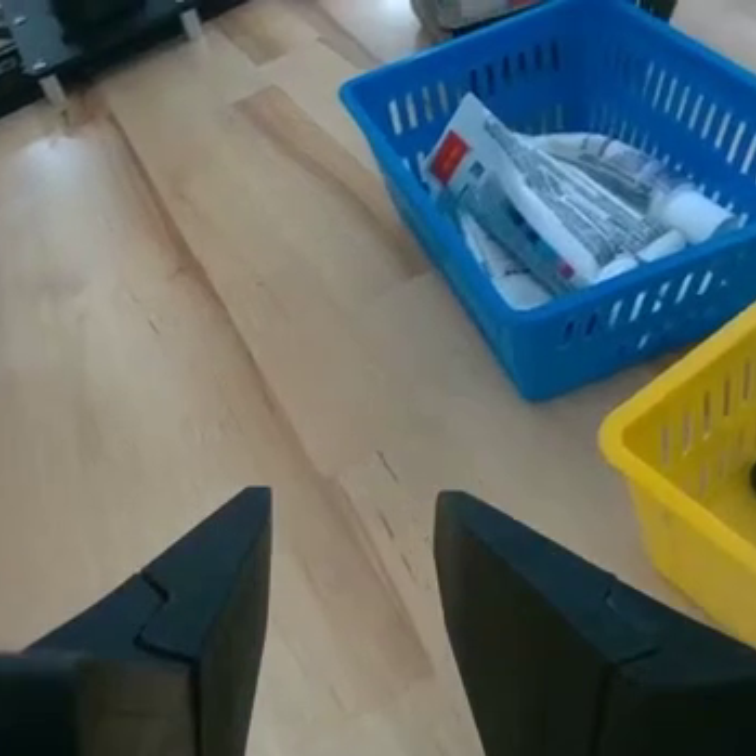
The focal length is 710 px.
Depth-wise, along the approach, the blue bin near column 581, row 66 lies in front of the fingers by 0.209 meters.
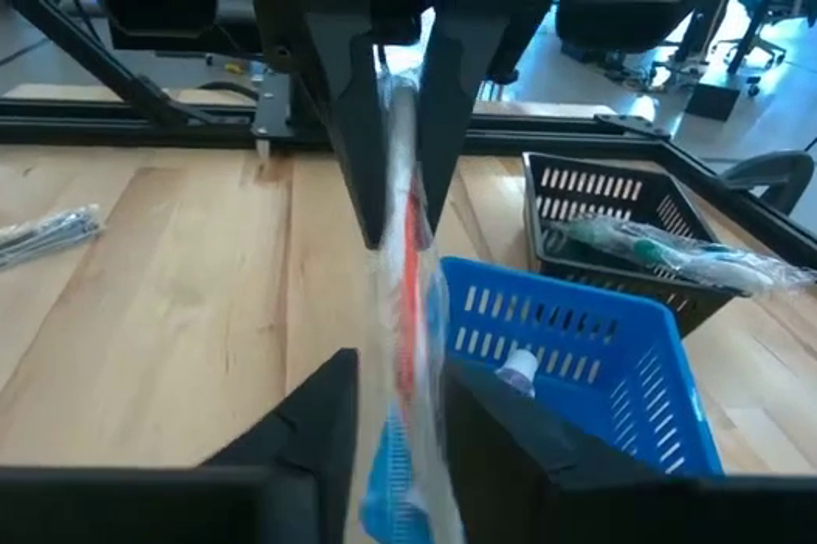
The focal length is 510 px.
Depth-wise, along the approach, the black bin near column 572, row 186 lies in front of the fingers by 0.305 meters.
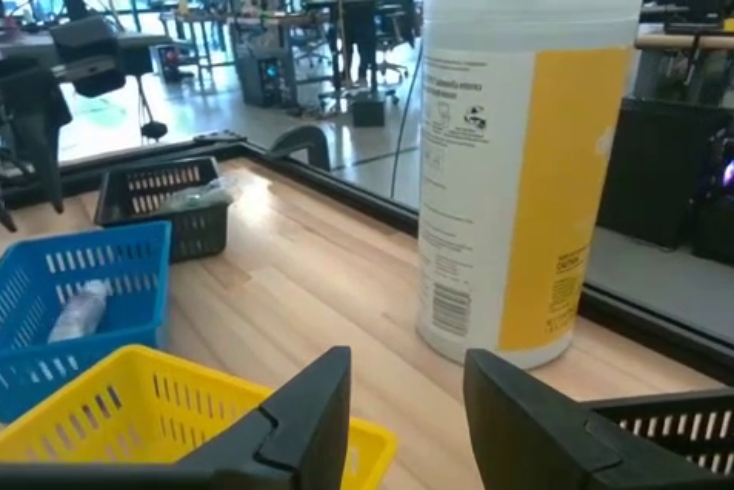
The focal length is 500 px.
Depth-wise, along the approach, the blue bin near column 16, row 305 lies in front of the fingers by 0.212 meters.
